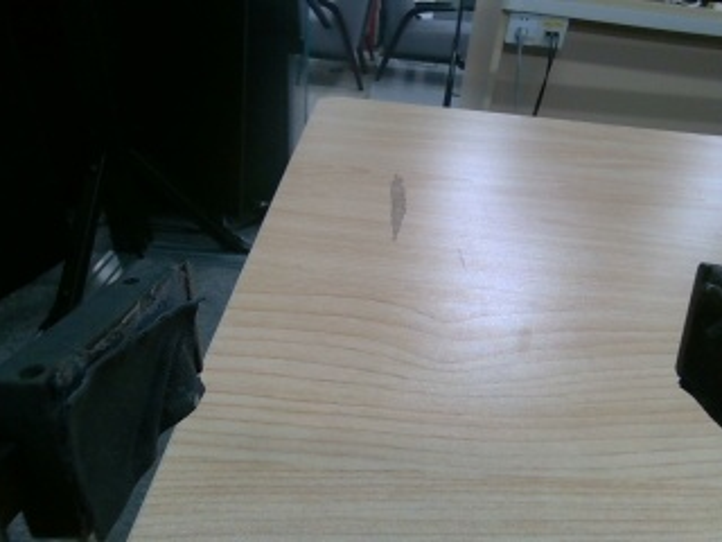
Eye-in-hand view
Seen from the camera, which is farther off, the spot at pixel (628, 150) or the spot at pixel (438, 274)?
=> spot at pixel (628, 150)
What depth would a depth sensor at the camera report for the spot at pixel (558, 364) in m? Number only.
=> 0.190
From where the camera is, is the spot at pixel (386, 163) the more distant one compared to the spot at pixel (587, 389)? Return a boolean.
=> True
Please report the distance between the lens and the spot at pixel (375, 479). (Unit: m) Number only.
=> 0.144
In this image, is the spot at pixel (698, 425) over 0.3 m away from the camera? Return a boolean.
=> False
